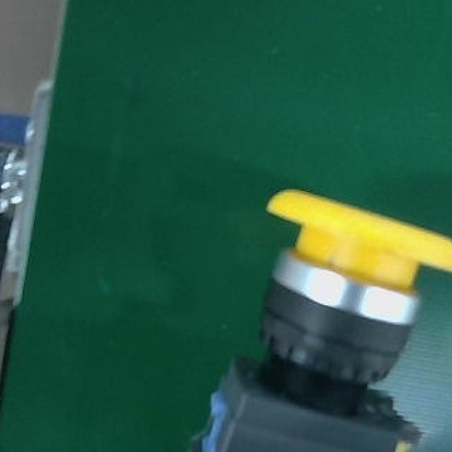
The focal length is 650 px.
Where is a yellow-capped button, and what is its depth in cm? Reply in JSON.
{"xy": [373, 247], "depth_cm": 12.1}
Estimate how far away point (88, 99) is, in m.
0.161
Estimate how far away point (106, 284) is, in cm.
16.3
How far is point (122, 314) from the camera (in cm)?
16.4
